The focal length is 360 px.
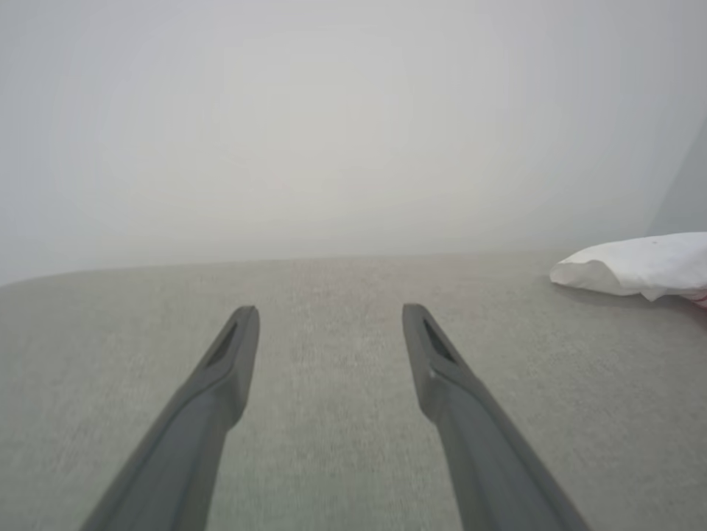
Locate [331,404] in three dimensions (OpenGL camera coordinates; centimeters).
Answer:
(-1.3, -7.9, -21.1)

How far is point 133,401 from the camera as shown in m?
0.210

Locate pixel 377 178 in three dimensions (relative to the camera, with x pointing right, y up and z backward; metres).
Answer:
(0.033, 0.125, -0.521)

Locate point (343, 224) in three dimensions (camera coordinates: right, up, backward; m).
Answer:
(-0.016, 0.062, -0.548)

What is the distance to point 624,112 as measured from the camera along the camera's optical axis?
54.5 cm

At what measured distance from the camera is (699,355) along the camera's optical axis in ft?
0.841

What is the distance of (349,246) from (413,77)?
250mm

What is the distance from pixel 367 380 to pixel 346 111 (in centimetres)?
36.1

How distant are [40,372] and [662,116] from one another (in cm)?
81.8

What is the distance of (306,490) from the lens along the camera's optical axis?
0.172 m

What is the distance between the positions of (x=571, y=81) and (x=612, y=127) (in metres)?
0.111

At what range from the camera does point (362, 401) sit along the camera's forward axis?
213mm

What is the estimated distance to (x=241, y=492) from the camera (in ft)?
0.558

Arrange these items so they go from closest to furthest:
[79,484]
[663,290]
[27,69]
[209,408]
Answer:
1. [209,408]
2. [79,484]
3. [663,290]
4. [27,69]

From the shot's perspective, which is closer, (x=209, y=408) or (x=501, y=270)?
(x=209, y=408)

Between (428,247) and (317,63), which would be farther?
(428,247)

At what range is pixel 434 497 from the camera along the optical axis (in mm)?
171

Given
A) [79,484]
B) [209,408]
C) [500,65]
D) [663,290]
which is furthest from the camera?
[500,65]

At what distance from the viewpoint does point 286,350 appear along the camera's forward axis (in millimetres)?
247

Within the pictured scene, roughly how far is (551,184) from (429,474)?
540mm

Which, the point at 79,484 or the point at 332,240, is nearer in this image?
the point at 79,484

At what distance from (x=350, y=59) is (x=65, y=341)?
0.412 meters

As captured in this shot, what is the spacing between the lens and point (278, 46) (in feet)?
1.350
